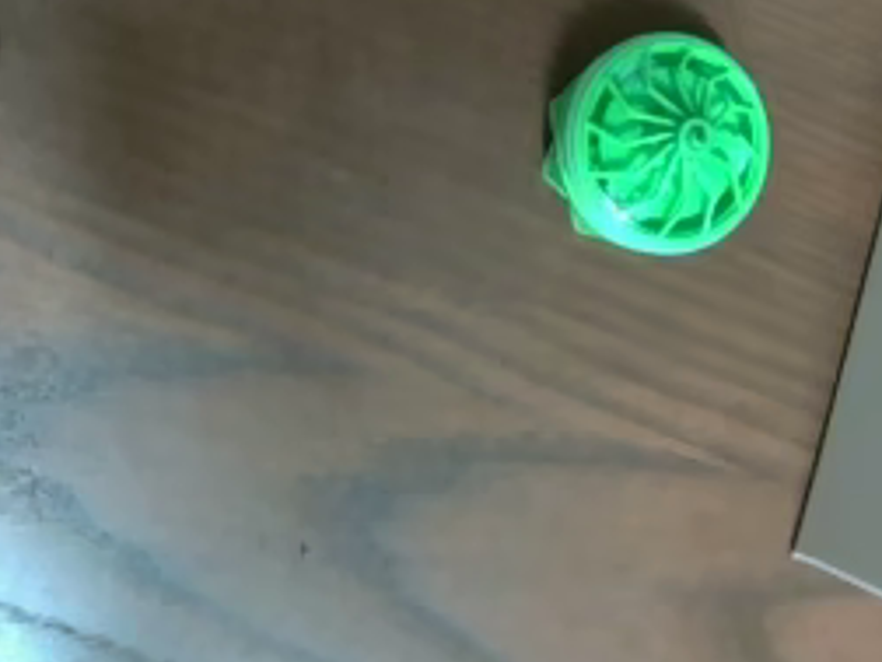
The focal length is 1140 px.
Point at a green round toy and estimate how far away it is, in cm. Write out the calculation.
Pixel: (656, 166)
Edge pixels: (580, 230), (740, 69)
Apparent size = sqrt((740 - 580)^2 + (230 - 69)^2) = 227 px
Physical size: about 5.3 cm
Distance from the camera = focal length * physical size / apparent size = 1140 * 5.3 / 227 = 26.6 cm
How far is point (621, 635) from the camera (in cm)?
29.8
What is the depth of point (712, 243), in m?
0.30
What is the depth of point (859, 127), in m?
0.30
